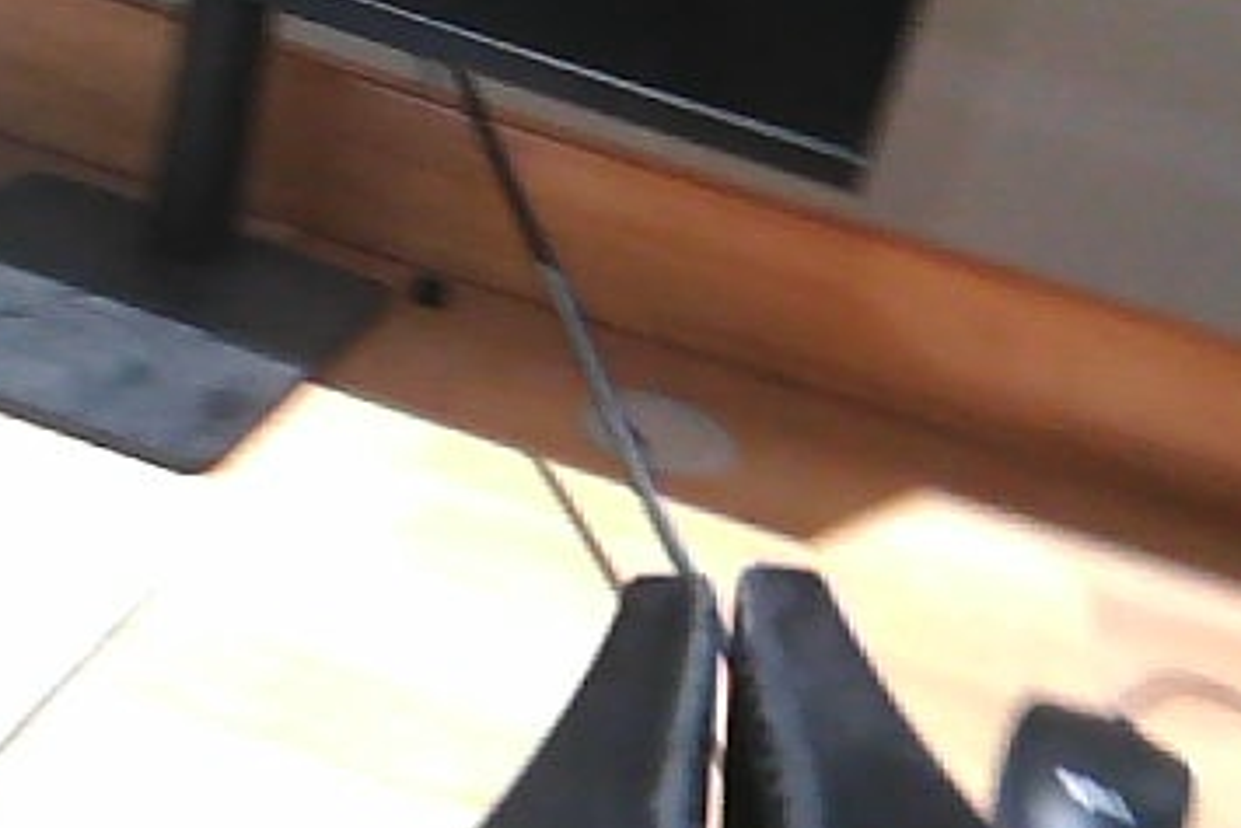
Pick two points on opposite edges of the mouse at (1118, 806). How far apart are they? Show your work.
Actual size ≈ 5.3 cm
Opposite edges: (1002, 779), (1185, 822)
Size in pixels = √((1185 - 1002)² + (822 - 779)²) = 188 px
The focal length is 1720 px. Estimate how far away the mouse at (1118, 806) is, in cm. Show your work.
Depth = focal length × actual size / size in pixels = 1720 × 5.3 / 188 = 48.5 cm
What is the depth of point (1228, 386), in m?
0.74
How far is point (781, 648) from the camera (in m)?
0.10
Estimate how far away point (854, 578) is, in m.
0.64
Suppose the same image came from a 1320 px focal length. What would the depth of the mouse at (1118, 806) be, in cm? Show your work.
Depth = focal length × actual size / size in pixels = 1320 × 5.3 / 188 = 37.2 cm
